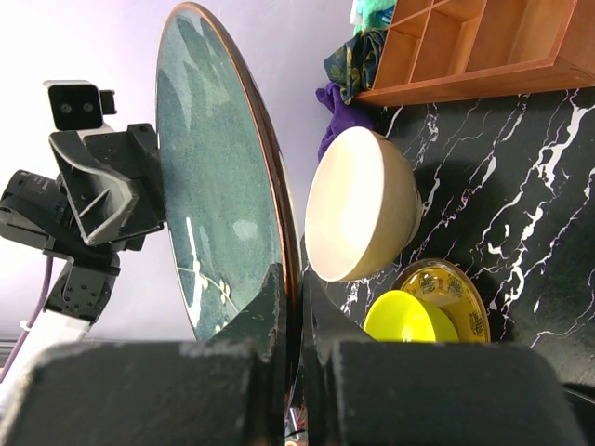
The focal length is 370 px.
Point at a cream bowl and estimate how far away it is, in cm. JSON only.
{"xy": [364, 200], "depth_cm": 47.6}
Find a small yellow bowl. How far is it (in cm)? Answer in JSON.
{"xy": [402, 318], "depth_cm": 38.2}
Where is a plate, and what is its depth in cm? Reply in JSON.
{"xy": [434, 281], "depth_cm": 37.8}
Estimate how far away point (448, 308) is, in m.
0.357
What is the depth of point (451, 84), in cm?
34.8
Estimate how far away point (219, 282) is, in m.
0.233
